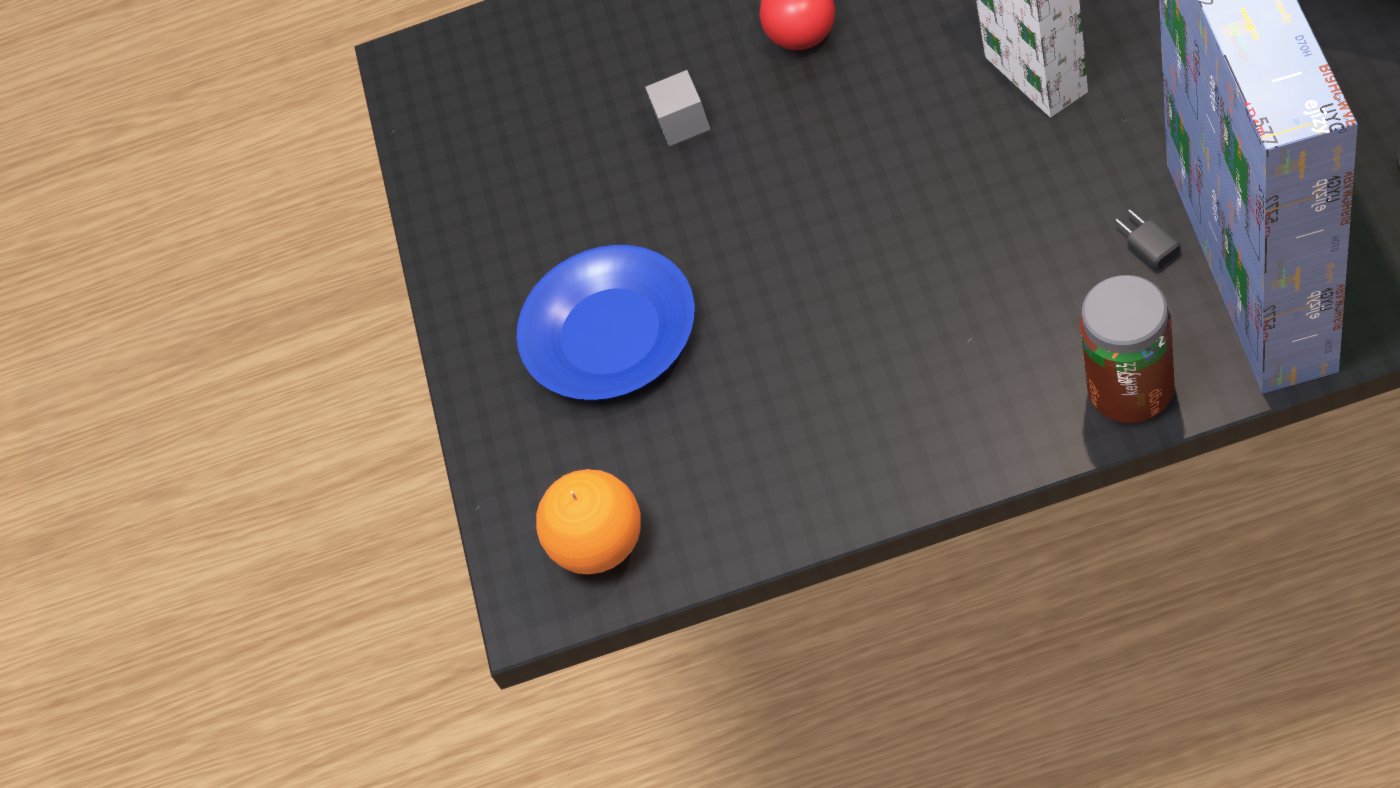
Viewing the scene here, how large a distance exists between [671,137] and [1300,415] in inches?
22.11

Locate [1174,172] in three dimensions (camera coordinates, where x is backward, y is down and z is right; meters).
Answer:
(-1.601, -0.170, 0.365)

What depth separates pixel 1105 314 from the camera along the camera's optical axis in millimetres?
1439

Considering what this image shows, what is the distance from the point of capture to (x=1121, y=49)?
1.694m

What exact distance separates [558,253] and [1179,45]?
0.540 m

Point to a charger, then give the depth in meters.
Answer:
(1151, 241), 1.574 meters

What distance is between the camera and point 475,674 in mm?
2480

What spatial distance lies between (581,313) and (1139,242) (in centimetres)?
44.1

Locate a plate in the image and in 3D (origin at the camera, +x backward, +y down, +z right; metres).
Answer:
(605, 322), at (-1.660, -0.057, -0.075)

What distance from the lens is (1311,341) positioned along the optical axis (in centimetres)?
145.7

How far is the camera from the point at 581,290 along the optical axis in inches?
66.05

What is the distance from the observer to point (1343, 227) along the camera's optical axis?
4.423 ft

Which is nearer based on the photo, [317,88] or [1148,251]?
[1148,251]

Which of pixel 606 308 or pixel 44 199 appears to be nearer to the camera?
pixel 606 308

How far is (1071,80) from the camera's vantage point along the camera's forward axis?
165.4 cm

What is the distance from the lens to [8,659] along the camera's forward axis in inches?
103.80

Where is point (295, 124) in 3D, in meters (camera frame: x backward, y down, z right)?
(-3.006, -0.389, -0.584)

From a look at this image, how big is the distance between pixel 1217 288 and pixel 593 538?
1.650 ft

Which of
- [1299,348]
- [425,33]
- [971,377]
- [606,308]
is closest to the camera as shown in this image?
[1299,348]
